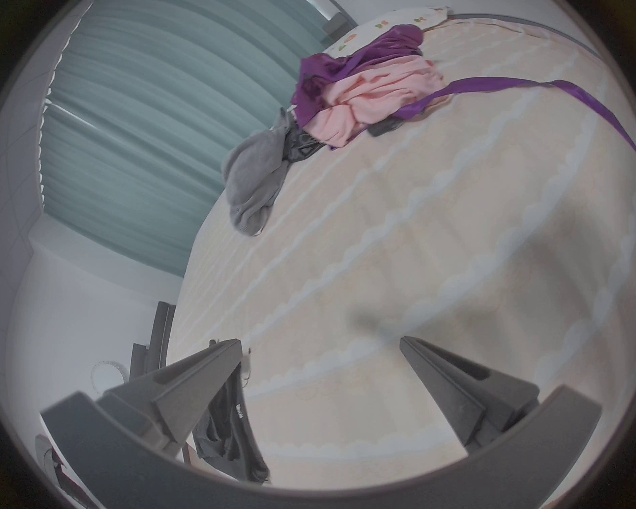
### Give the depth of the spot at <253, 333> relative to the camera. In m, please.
0.226

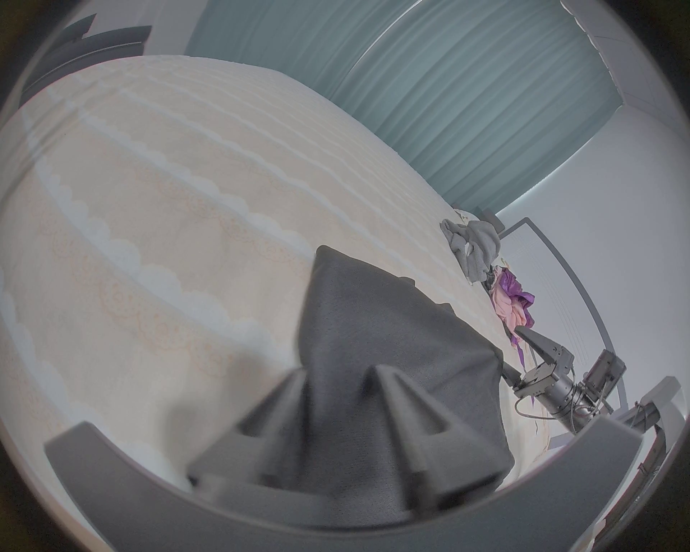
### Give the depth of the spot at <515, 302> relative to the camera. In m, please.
0.469

